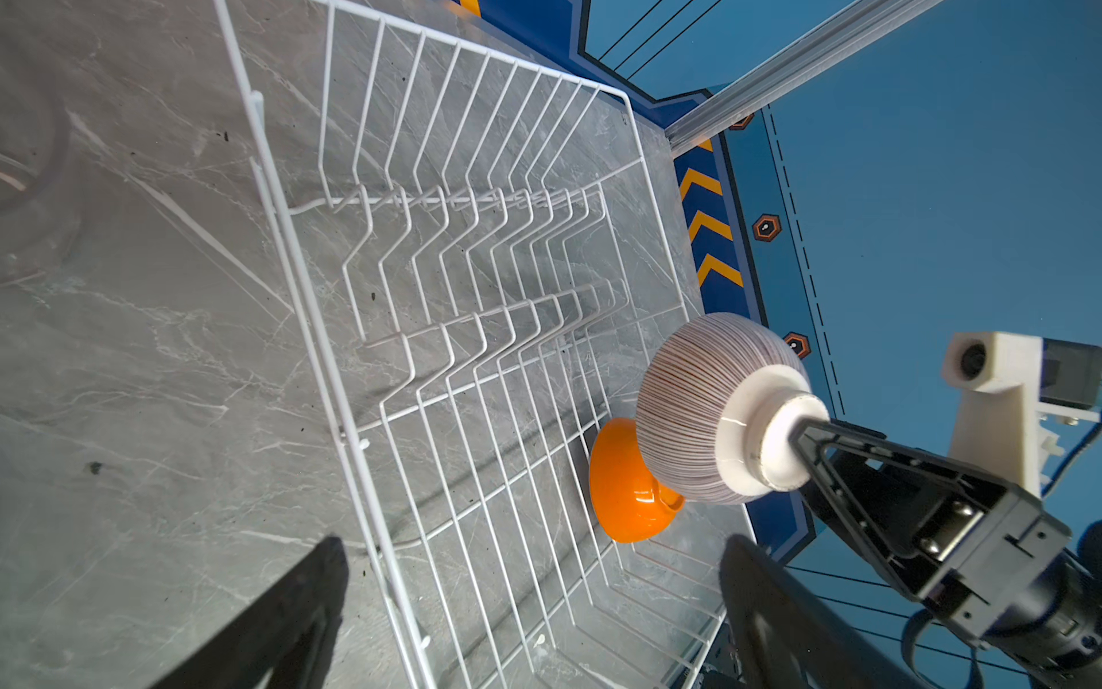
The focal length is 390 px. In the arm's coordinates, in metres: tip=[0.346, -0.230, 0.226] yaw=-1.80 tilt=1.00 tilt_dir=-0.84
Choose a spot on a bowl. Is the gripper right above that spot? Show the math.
Bowl: at (704, 406)
Spot straight below the gripper: (310, 502)
Error right in the image ≈ 0.136 m
Error up in the image ≈ 0.047 m
Image right, in the arm's axes = (cos(yaw), sin(yaw)) = (cos(-1.80), sin(-1.80)) = (-0.227, -0.974)
Image up, in the arm's axes = (-sin(yaw), cos(yaw)) = (0.974, -0.227)
Move = error right · image right + error up · image up = 0.136 · (-0.227, -0.974) + 0.047 · (0.974, -0.227) = (0.015, -0.143) m
Target = tip + move = (0.346, -0.230) + (0.015, -0.143) = (0.361, -0.373) m
Distance to move = √(0.015² + (-0.143)²) = 0.144 m
Lined up (within 0.02 m)? 0.144 ≥ 0.02, so no
